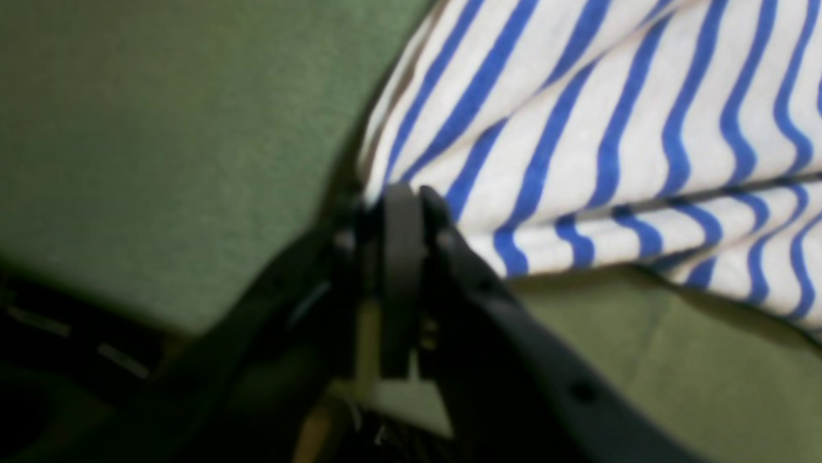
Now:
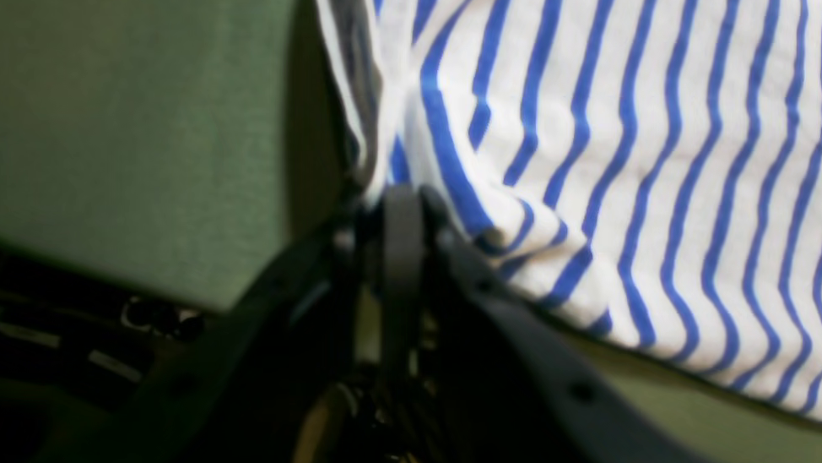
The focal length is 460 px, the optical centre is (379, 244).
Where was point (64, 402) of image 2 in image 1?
[69, 393]
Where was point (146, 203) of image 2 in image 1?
hidden
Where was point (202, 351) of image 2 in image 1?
on the gripper
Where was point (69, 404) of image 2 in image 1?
[74, 395]
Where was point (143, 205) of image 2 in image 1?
hidden
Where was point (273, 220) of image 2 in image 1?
hidden
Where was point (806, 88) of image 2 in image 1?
out of view
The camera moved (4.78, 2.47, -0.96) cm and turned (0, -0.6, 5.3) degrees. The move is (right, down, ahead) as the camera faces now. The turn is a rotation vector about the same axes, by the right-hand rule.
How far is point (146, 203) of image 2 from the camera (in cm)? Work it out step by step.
In image 1: hidden, so can't triangulate
Depth ≈ 12.5 cm
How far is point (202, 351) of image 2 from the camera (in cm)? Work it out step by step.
In image 1: it moves with the camera, so can't triangulate
Depth ≈ 6.8 cm
